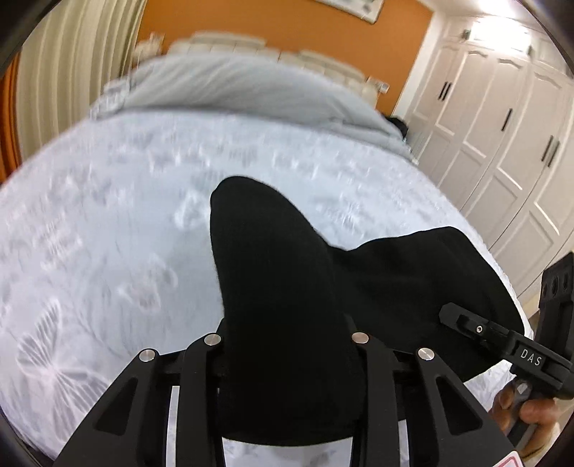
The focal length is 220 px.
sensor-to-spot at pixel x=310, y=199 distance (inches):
18
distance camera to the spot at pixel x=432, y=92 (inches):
59
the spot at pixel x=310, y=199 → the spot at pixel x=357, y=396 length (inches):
16
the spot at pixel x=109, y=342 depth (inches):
6
